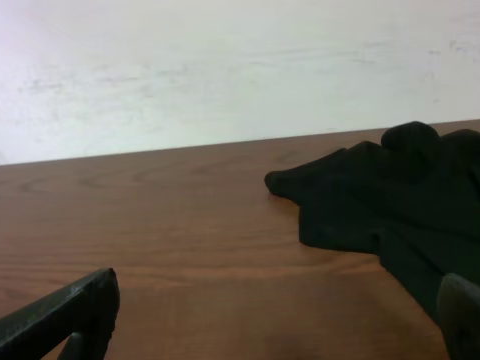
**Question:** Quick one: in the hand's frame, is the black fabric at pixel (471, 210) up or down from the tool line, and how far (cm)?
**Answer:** Move 10.4 cm down.

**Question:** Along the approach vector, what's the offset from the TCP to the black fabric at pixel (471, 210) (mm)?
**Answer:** About 230 mm, forward only.

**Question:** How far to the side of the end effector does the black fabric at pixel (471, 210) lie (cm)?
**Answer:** From here, 20.6 cm to the right.

